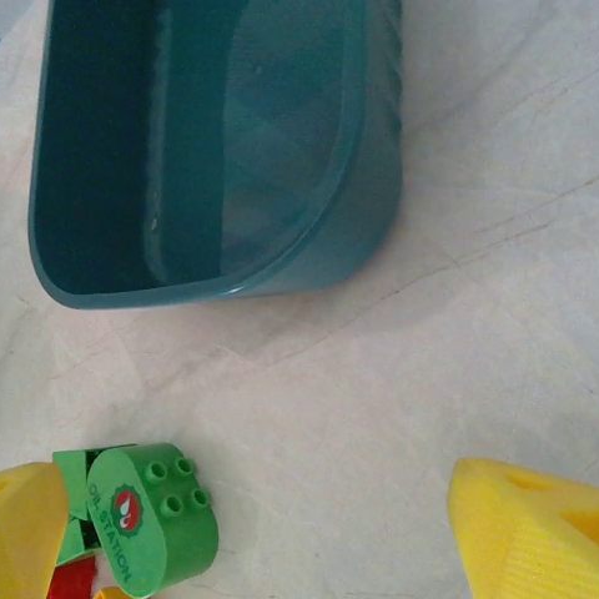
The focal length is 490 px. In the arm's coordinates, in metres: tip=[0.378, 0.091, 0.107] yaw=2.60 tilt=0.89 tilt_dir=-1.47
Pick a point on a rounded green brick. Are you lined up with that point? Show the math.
Rounded green brick: at (154, 518)
Spot straight below the gripper: (422, 449)
Gap right in the picture ≈ -0.100 m
Gap up in the picture ≈ -0.029 m
Picture right, in the arm's axes = (cos(yaw), sin(yaw)) = (cos(2.60), sin(2.60)) = (-0.857, 0.516)
Picture up, in the arm's axes = (-sin(yaw), cos(yaw)) = (-0.516, -0.857)
Move = gap right × picture right + gap up × picture up = -0.100 × (-0.857, 0.516) + (-0.029) × (-0.516, -0.857) = (0.101, -0.027) m
Goal = tip + move = (0.378, 0.091) + (0.101, -0.027) = (0.479, 0.064) m
Distance to move = √(0.101² + (-0.027)²) = 0.105 m
Lined up (within 0.02 m)? 0.105 ≥ 0.02, so no
